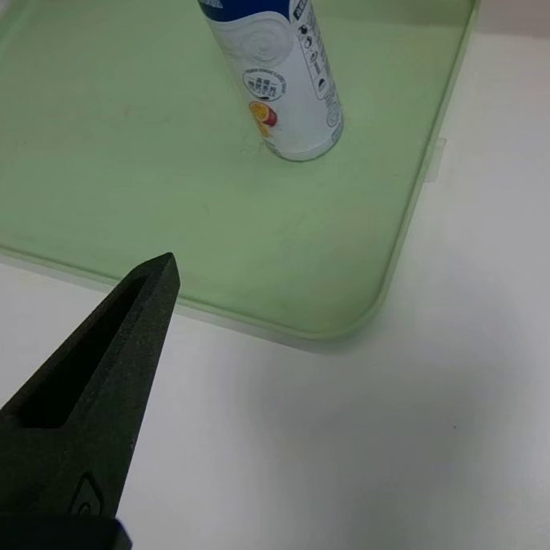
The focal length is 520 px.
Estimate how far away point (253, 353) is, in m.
0.276
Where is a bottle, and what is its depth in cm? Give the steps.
Position in the image: (283, 71)
Edge pixels: (243, 86), (323, 47)
Apparent size = sqrt((323 - 243)^2 + (86 - 47)^2) = 89 px
Physical size: about 4.4 cm
Depth = focal length * physical size / apparent size = 520 * 4.4 / 89 = 25.7 cm
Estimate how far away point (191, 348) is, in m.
0.285
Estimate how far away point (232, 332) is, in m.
0.283
